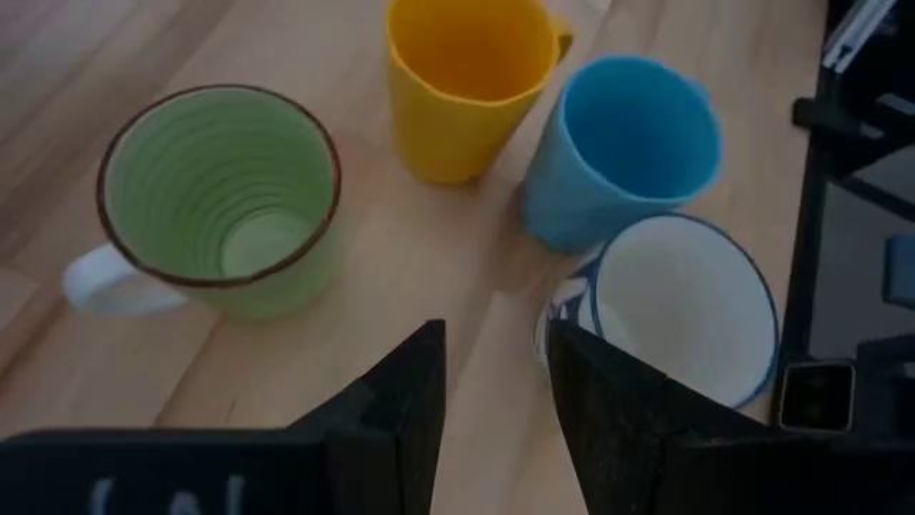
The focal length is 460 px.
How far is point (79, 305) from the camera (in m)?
0.182
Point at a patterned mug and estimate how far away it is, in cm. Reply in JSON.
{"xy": [672, 309], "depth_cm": 21.1}
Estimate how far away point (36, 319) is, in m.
0.242
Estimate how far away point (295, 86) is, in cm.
31.4
